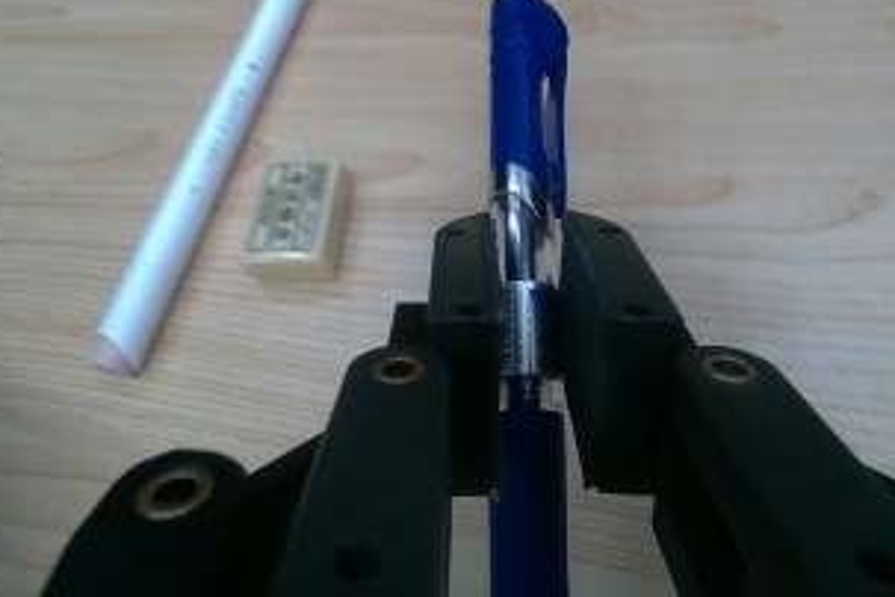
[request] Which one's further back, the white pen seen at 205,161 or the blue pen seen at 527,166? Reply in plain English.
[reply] The white pen lies farther out.
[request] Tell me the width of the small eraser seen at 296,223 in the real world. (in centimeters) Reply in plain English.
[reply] About 2.4 centimetres, judging by the image.
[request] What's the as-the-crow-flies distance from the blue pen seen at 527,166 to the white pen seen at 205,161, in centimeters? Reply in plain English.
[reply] My estimate is 11.0 centimetres.
